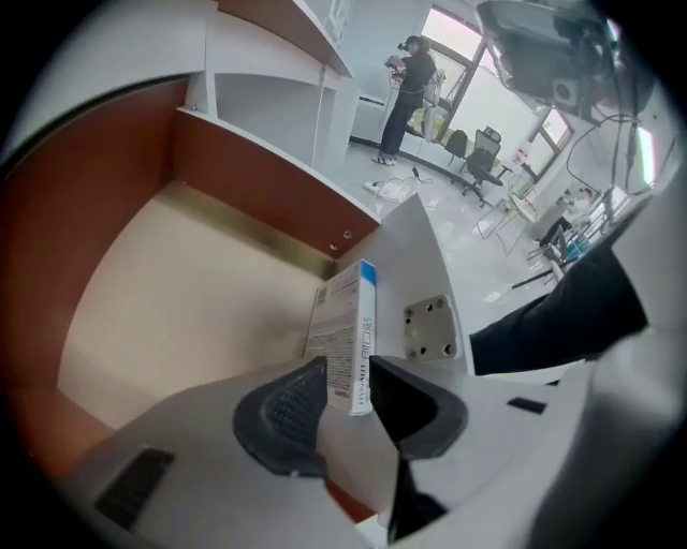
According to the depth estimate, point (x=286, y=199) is 0.17 m from the camera.
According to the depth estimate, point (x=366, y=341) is 0.13 m from the camera.
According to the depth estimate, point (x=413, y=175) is 1.65 m from the camera.
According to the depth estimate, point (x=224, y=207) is 0.17 m from the camera.
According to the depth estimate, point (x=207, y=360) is 0.11 m from the camera.
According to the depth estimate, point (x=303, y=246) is 0.23 m from the camera.
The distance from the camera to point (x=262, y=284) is 0.17 m.
